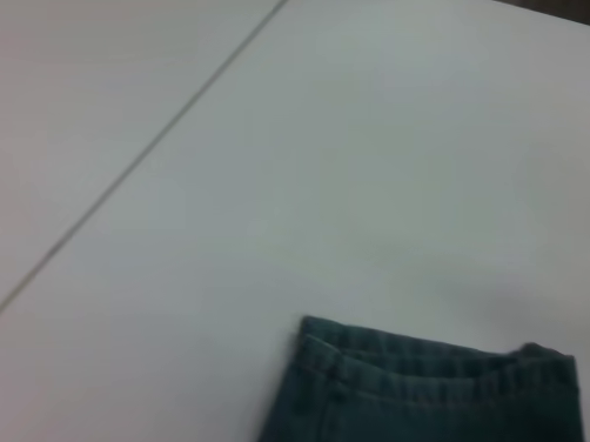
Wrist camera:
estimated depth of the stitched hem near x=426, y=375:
17.5 inches
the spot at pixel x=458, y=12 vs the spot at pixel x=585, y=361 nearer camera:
The spot at pixel x=585, y=361
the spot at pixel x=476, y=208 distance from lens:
21.6 inches
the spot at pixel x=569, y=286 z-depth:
19.8 inches
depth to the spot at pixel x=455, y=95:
25.0 inches
